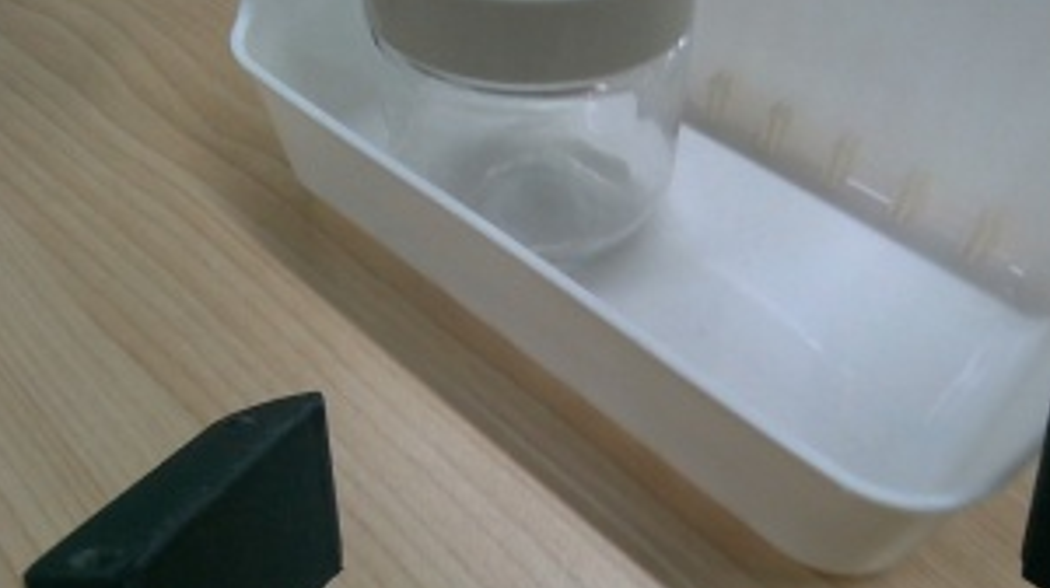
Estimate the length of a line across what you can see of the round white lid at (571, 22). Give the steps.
True size ≈ 6.9 cm
Opposite edges: (372, 22), (687, 22)
Size in the image = 687 - 372 = 315 px
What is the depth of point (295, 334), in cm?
20.8
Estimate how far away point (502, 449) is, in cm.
18.9
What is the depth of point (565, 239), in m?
0.205
